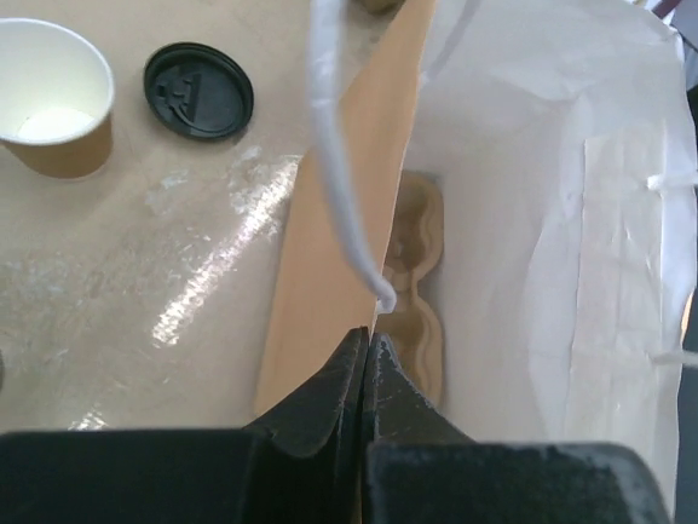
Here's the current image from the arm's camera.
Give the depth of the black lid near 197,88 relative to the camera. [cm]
Looks like 42.0 centimetres.
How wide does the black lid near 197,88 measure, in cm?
8.9 centimetres wide.
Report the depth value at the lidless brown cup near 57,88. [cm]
I'd say 35.4 centimetres.
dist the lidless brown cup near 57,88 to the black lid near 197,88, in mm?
Close to 106 millimetres.
